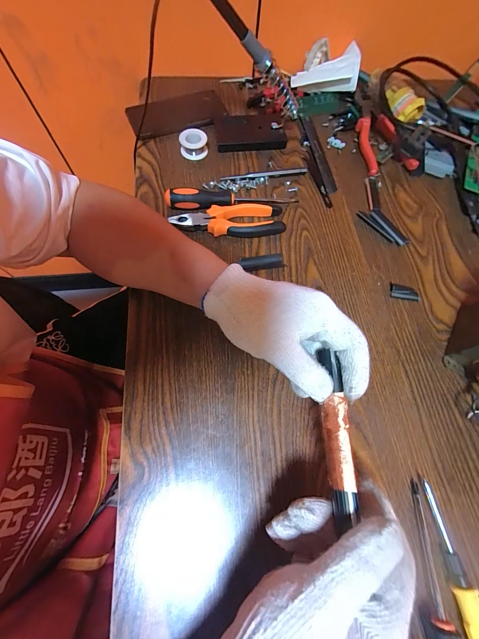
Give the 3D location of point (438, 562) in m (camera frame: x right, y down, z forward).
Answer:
(0.185, 0.227, 0.242)

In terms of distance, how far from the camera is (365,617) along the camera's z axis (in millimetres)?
151

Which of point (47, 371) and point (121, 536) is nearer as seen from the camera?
point (121, 536)

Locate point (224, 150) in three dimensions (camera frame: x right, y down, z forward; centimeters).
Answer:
(-2.5, -27.6, 42.4)

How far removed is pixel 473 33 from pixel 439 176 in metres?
0.324

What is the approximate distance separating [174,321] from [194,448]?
14.5cm

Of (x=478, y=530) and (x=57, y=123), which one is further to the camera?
(x=57, y=123)

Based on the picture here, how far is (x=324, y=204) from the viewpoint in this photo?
0.398 m

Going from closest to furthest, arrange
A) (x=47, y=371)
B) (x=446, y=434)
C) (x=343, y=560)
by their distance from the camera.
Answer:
(x=343, y=560), (x=446, y=434), (x=47, y=371)

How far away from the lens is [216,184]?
395 mm

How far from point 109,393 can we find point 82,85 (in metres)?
0.593

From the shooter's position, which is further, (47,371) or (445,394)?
(47,371)

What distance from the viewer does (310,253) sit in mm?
363

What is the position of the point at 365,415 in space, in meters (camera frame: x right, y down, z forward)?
(0.140, 0.107, 0.288)

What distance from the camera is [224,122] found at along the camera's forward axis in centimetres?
43.8

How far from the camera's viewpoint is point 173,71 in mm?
491

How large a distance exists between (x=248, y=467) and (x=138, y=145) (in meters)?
0.496

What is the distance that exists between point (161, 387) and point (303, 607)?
207 millimetres

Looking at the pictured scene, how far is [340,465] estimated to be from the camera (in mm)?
196

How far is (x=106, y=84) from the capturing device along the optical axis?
0.501 m

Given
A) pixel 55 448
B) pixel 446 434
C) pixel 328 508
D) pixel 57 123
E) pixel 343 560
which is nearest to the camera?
pixel 343 560

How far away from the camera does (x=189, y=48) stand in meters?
0.433

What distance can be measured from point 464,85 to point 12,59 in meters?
0.807
